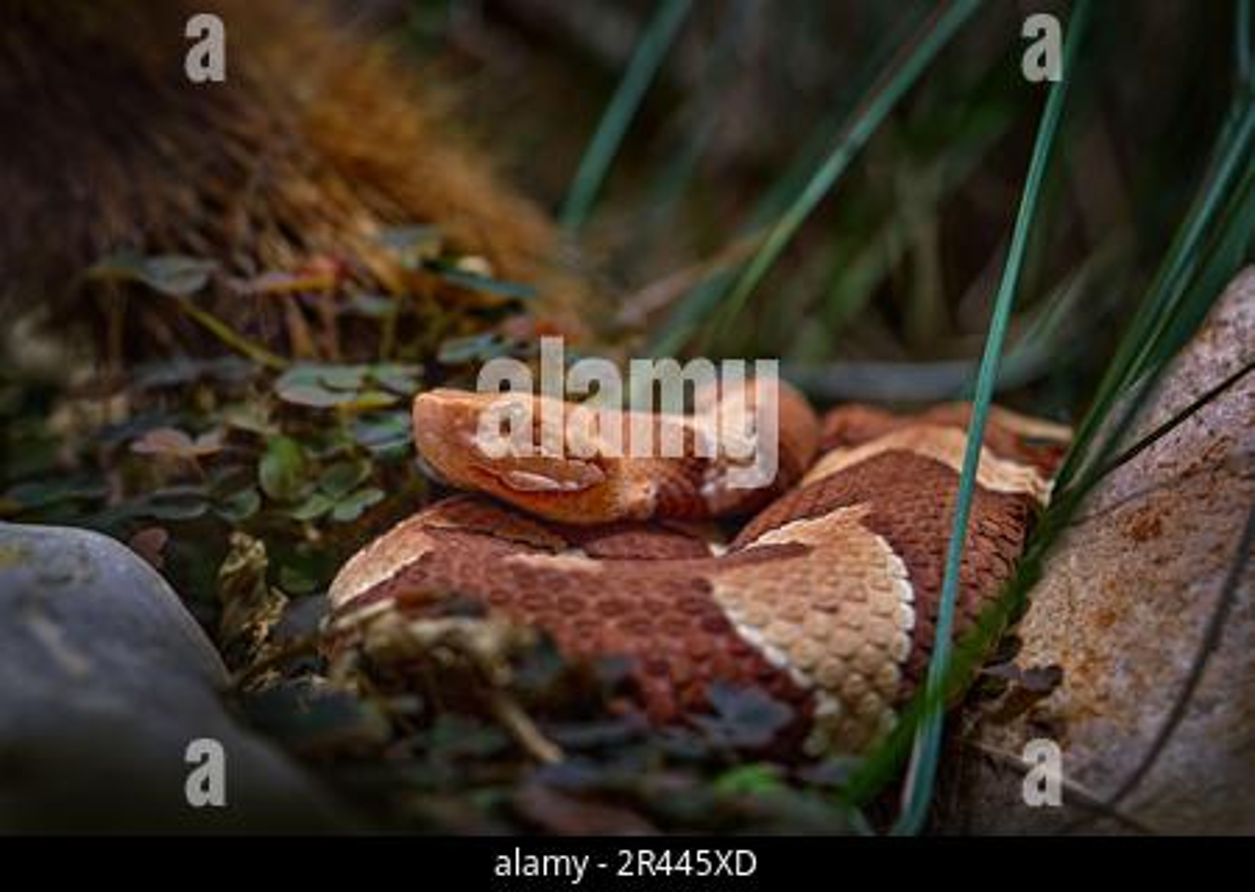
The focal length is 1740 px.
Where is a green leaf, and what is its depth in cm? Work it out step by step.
Position in the image: (157, 271)
Opposite edges: (93, 268), (210, 274)
Apparent span = √((210 − 93)² + (274 − 268)²) = 117 px
True span ≈ 2.5 cm
Depth = focal length × true span / apparent span = 1740 × 2.5 / 117 = 37.2 cm
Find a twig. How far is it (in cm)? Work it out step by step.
Position in the image: (1069, 787)
Opposite edges: (963, 742), (1155, 834)
Apparent span = √((1155 − 963)² + (834 − 742)²) = 213 px
True span ≈ 3.1 cm
Depth = focal length × true span / apparent span = 1740 × 3.1 / 213 = 25.3 cm
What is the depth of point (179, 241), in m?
0.386
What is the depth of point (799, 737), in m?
0.263
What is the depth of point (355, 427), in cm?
34.1
